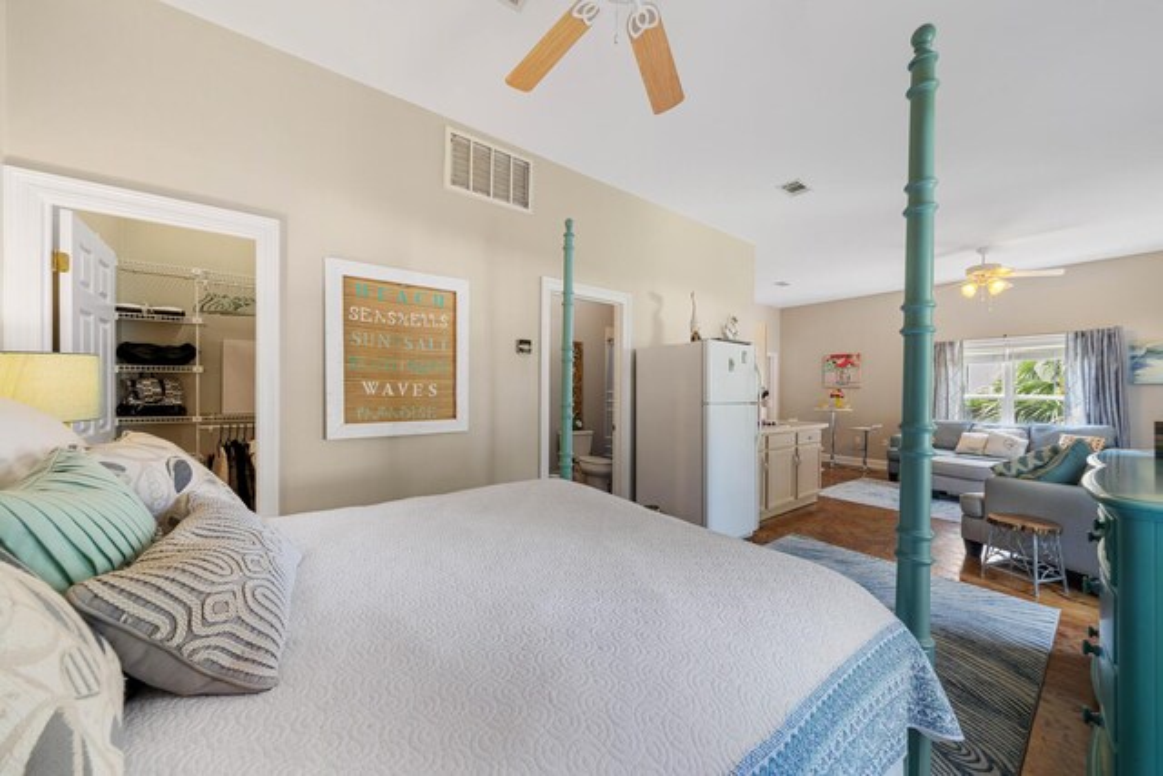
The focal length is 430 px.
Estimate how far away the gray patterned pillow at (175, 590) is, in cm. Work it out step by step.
Edge pixels: (154, 541), (273, 688)
Actual span: about 27.4 cm
Span in the image = sqrt((273 - 154)^2 + (688 - 541)^2) = 189 px
Depth = focal length * actual span / span in the image = 430 * 27.4 / 189 = 62.3 cm
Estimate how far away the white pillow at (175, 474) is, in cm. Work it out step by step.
Edge pixels: (90, 446), (242, 507)
Actual span: about 38.9 cm
Span in the image = sqrt((242 - 90)^2 + (507 - 446)^2) = 164 px
Depth = focal length * actual span / span in the image = 430 * 38.9 / 164 = 102.0 cm
